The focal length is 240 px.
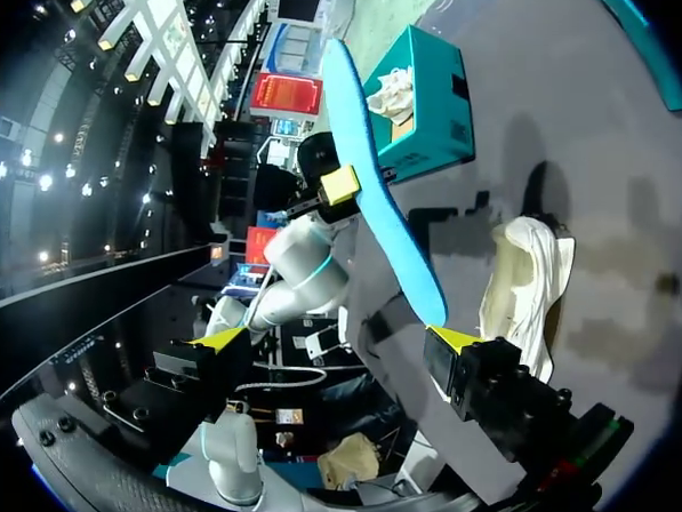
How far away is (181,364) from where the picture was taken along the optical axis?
0.06m

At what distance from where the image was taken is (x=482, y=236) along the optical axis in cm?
37.1

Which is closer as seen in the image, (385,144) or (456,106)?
(456,106)

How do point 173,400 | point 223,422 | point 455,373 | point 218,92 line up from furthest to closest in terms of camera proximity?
point 218,92
point 223,422
point 455,373
point 173,400

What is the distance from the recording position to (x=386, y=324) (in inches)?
27.23

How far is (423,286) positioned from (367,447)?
224.9 centimetres

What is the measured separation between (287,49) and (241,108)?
2.47 m

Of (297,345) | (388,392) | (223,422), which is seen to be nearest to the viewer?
(223,422)

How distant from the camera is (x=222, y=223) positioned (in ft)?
22.66

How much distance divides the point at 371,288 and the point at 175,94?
25.481ft

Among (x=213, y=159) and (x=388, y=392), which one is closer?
(x=388, y=392)

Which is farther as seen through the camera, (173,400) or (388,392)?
(388,392)

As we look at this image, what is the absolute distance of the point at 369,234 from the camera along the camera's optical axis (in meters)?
0.88

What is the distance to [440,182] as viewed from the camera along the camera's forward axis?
48.9cm

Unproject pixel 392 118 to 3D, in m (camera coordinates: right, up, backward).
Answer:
(0.155, 0.408, -0.628)

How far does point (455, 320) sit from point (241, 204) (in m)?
7.50

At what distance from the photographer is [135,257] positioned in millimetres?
4931

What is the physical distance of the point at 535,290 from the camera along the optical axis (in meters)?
0.19

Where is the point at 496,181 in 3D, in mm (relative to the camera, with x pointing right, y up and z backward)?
(265, 123, -336)

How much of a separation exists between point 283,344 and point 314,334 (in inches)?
13.15

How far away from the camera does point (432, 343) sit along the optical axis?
101mm

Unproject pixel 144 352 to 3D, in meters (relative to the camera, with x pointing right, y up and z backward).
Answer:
(-5.883, -3.027, -5.075)
